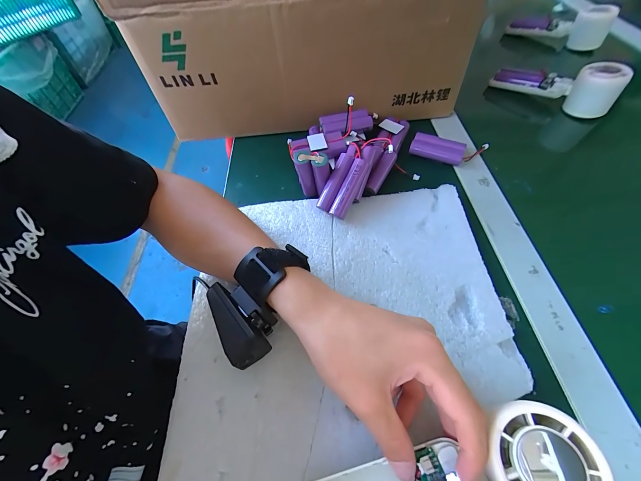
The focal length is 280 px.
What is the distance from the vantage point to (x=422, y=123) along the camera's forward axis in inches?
16.49

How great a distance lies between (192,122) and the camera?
38.7cm

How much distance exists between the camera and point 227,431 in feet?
0.669

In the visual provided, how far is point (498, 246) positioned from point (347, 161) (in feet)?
0.601

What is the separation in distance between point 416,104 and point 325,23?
0.523 ft

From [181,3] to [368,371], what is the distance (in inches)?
14.49

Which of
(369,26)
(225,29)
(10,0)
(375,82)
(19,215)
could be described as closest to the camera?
(19,215)

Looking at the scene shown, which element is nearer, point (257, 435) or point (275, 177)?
point (257, 435)

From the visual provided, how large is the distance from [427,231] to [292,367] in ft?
0.621

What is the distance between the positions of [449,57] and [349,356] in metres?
0.421

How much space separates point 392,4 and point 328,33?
0.081m

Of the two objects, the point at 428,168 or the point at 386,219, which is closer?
the point at 386,219

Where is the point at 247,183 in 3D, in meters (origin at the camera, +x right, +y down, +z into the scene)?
(-0.096, -0.074, 0.363)

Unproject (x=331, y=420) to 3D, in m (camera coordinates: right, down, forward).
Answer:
(0.008, 0.135, 0.206)

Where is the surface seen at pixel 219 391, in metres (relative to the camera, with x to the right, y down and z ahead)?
(-0.080, 0.119, 0.219)

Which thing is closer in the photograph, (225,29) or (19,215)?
(19,215)

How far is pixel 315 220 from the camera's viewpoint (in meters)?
0.308

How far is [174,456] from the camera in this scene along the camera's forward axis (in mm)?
196

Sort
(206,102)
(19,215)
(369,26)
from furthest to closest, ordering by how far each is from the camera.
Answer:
(206,102), (369,26), (19,215)

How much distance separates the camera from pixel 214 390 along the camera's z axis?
0.219 metres

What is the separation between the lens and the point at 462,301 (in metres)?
0.252

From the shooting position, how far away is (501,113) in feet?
1.599

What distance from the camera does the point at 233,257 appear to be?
23.2cm
